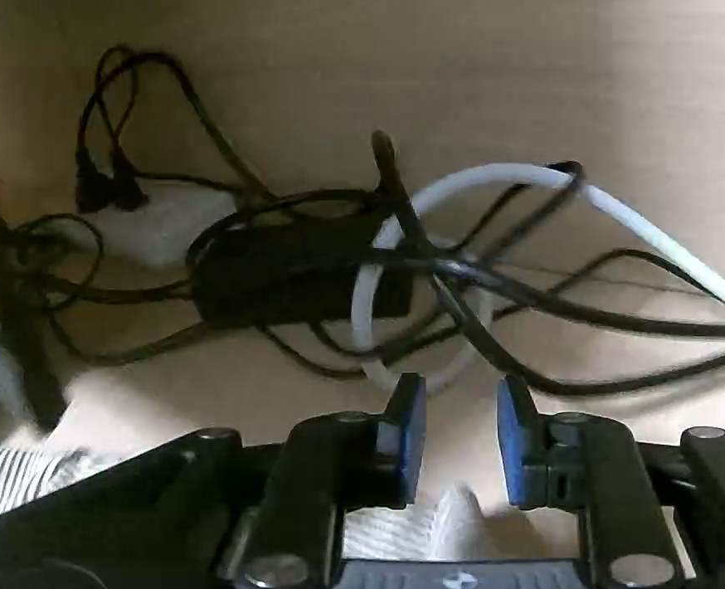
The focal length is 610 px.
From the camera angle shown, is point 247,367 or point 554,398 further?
point 247,367

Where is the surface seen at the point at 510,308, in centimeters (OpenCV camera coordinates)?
(6.2, 0.6, 26.2)

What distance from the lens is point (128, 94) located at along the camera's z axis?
1.169 ft

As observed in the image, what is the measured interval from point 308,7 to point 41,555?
26.9 centimetres

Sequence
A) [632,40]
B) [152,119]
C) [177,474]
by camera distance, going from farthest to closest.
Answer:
[152,119]
[632,40]
[177,474]

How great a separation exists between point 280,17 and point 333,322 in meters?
0.15

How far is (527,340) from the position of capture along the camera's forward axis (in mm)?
249

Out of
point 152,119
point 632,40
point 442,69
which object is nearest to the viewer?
point 632,40

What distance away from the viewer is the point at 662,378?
21.2cm

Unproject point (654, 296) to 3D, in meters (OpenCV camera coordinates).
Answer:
(0.118, 0.002, 0.241)

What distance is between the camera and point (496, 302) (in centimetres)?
26.1

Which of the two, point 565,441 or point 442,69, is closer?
point 565,441

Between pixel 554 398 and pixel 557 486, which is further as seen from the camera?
pixel 554 398

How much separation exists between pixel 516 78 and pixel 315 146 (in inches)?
4.36

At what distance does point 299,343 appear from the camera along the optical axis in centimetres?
28.0

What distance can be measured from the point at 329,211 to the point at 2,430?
7.87 inches

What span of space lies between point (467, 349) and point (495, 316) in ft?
0.07

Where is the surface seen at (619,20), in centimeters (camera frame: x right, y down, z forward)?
(9.4, -10.4, 21.1)

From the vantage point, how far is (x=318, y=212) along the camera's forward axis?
0.32 metres

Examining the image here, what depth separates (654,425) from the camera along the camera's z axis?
0.652 ft

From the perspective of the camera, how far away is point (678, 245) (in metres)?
0.23

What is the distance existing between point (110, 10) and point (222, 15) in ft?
0.30

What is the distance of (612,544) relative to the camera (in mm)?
61
